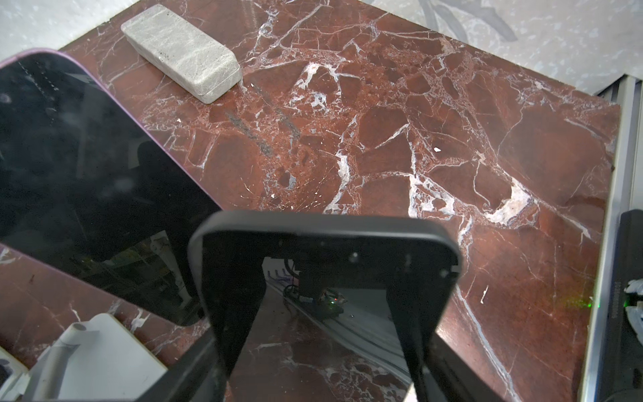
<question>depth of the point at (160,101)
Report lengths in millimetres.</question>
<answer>293 mm</answer>
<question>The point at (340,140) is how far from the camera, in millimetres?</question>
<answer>273 mm</answer>
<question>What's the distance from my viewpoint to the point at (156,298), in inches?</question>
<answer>5 in</answer>
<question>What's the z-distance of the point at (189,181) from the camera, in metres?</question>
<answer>0.13 m</answer>
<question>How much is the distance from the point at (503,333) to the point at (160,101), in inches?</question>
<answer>17 in</answer>
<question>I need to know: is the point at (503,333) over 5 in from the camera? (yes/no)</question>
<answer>yes</answer>
